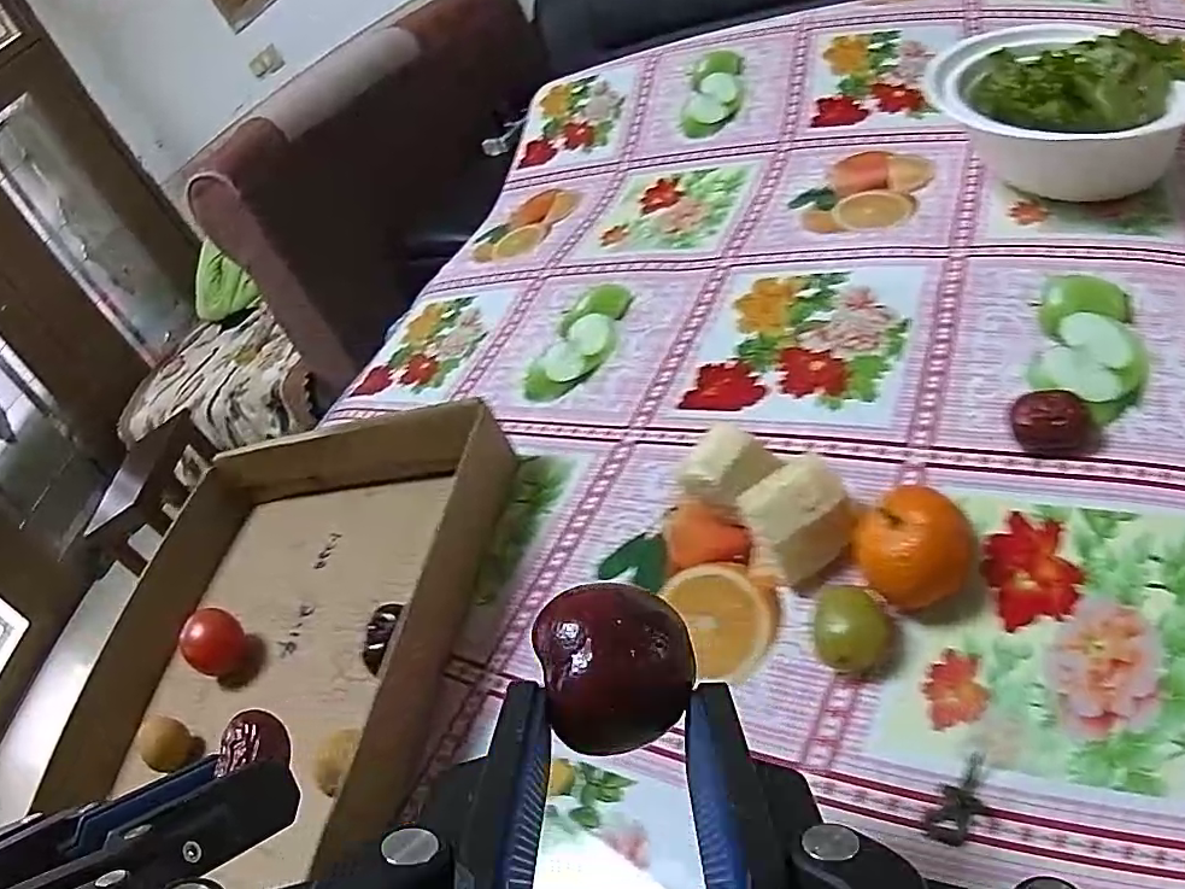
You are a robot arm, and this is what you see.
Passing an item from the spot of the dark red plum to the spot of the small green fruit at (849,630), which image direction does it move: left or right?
Right.

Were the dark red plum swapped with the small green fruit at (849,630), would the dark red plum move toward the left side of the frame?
No.

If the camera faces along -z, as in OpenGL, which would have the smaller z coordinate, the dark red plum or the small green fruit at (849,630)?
The small green fruit.

